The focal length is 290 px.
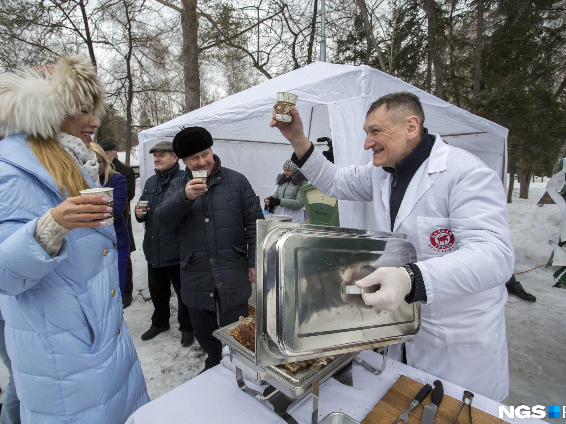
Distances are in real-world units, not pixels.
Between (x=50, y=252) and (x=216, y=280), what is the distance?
1.33m

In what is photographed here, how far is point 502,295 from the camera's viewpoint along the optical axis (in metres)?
1.63

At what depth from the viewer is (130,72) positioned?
1132 centimetres

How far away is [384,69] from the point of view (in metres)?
8.34

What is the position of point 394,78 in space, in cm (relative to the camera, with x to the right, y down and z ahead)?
(114, -137, 304)

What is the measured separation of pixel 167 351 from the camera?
3247mm

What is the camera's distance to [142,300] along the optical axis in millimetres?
4507

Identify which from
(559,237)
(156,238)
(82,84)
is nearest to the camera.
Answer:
(82,84)

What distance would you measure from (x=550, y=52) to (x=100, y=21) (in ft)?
43.9

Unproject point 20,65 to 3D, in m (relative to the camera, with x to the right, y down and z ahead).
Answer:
(-1.10, -0.61, 1.19)

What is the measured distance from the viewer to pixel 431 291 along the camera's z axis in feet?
3.44

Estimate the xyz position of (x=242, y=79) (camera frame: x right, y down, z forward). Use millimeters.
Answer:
(-1801, -5779, 12724)

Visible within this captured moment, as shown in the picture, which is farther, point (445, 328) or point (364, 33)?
point (364, 33)

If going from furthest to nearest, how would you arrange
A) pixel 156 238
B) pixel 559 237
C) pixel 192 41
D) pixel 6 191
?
pixel 192 41 > pixel 156 238 > pixel 559 237 > pixel 6 191

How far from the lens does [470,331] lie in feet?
4.88

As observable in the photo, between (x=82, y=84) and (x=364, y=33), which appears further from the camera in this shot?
(x=364, y=33)

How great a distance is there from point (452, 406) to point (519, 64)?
37.3ft

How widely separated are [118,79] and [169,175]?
10539 millimetres

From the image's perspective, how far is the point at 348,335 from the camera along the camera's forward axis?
1001 millimetres

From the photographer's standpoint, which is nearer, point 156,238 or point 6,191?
point 6,191

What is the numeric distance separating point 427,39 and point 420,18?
5.23ft

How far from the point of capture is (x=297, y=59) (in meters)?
11.1

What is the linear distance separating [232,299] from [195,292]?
11.7 inches
